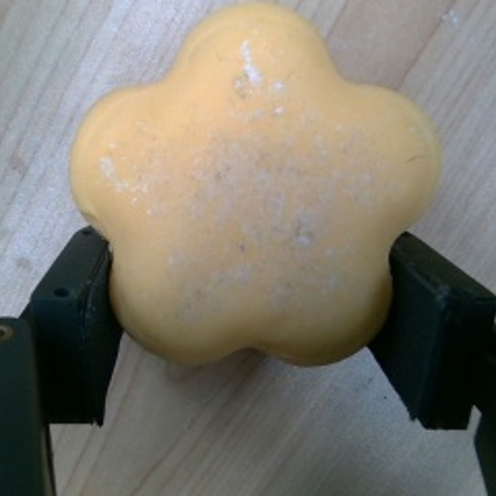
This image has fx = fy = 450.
The orange flower-shaped soap bar at 257,168 has a width of 0.055 meters.
By my estimate, the orange flower-shaped soap bar at 257,168 is 0.062 meters from the camera.
